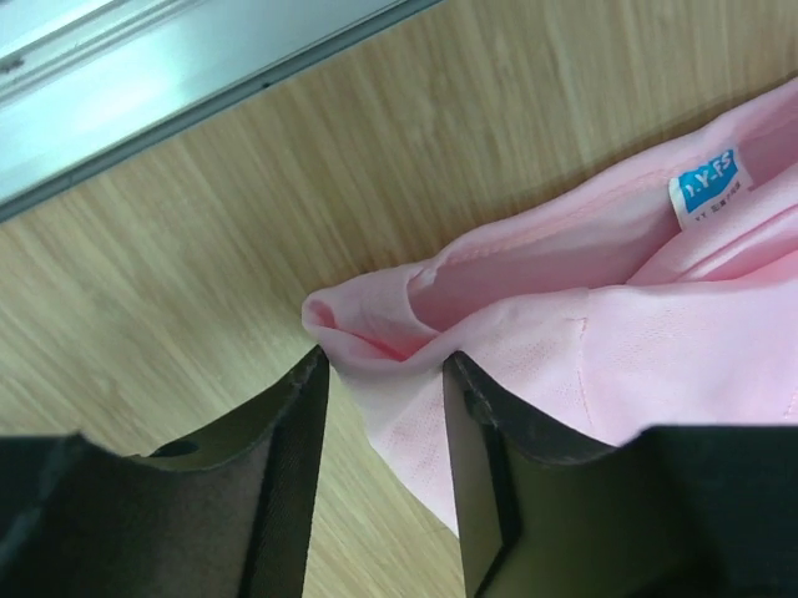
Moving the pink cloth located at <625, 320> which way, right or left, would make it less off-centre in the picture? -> Left
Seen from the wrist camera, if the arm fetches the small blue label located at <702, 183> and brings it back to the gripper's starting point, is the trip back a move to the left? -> Yes
